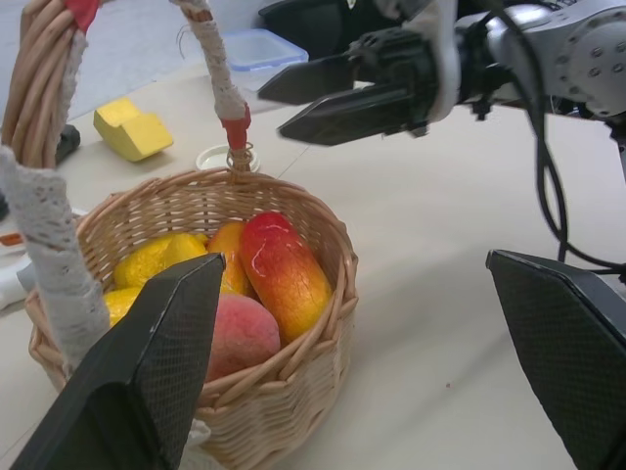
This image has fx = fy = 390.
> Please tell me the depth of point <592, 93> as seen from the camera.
224 millimeters.
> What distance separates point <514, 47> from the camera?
230 millimeters.
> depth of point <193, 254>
281 millimeters.
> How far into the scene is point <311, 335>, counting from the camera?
189 millimeters.
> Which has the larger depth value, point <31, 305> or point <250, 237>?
Point <250, 237>.
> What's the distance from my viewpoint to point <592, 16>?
212 millimeters.
